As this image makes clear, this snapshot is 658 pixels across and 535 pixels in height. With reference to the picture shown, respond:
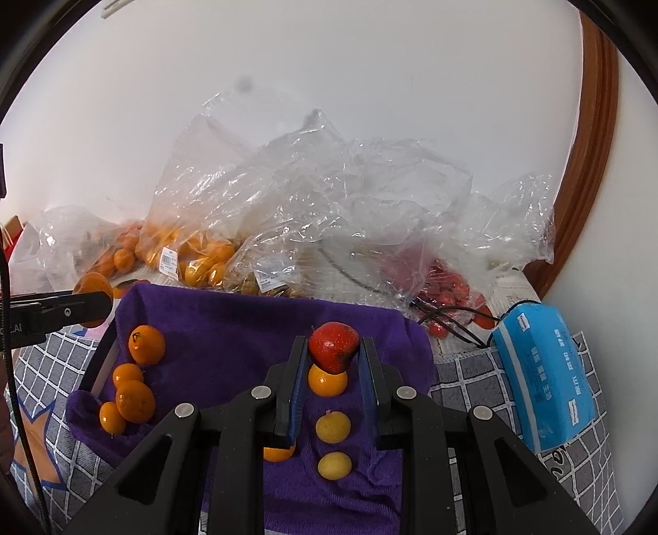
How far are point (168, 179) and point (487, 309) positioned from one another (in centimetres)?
45.1

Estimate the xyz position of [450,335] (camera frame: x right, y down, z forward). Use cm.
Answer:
(13.4, 6.3, 26.4)

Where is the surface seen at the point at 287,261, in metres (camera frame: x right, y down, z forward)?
(-0.048, -0.020, 0.260)

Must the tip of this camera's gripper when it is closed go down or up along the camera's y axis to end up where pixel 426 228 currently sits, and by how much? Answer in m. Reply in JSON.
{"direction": "up", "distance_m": 0.079}

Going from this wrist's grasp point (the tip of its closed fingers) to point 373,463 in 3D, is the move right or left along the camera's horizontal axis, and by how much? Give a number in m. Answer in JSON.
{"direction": "right", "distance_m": 0.029}

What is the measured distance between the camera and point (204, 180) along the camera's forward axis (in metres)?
0.268

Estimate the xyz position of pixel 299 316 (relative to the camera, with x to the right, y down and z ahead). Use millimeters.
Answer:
(-34, 36, 248)

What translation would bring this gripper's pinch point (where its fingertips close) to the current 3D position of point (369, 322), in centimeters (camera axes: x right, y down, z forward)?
(3.4, 0.5, 11.4)

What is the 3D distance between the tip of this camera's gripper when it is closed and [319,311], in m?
0.117

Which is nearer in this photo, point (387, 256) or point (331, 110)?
point (387, 256)

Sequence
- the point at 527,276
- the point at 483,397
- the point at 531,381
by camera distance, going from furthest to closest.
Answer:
the point at 527,276 → the point at 483,397 → the point at 531,381

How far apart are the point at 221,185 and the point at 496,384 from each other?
387 millimetres

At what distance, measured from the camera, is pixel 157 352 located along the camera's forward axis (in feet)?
0.675

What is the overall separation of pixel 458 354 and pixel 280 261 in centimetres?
22.1

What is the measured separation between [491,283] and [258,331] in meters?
0.313

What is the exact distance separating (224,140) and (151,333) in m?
0.212

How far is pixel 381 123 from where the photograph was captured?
279mm

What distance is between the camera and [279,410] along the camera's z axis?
70 millimetres

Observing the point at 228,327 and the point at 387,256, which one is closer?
the point at 387,256

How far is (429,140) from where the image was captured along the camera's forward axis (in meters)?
0.290

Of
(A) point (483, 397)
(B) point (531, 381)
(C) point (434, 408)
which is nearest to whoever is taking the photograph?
(C) point (434, 408)

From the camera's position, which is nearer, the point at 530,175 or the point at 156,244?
the point at 530,175

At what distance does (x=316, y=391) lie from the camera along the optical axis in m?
0.204

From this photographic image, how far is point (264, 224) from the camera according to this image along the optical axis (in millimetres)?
273

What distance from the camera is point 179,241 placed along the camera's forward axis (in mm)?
299

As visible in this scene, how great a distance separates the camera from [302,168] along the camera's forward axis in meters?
0.239

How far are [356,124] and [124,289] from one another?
406mm
